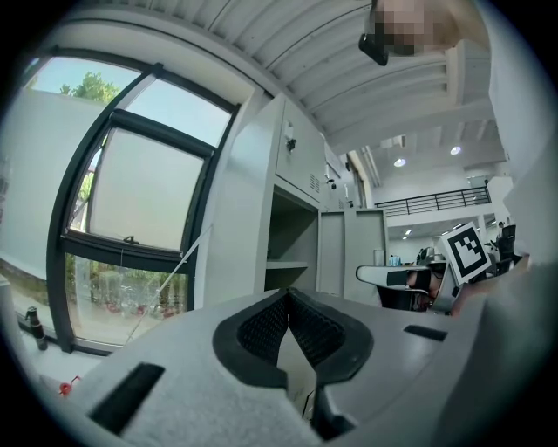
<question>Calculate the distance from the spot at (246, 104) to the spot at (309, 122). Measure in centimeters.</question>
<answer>73.7 centimeters</answer>
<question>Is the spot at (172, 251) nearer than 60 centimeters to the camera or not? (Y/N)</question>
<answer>N</answer>
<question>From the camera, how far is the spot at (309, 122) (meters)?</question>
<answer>0.570 meters</answer>
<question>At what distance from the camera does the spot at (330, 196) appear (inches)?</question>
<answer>23.8 inches</answer>
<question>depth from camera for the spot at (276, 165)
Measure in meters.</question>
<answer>0.358 meters</answer>
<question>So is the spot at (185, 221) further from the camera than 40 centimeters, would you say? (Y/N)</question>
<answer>Y</answer>
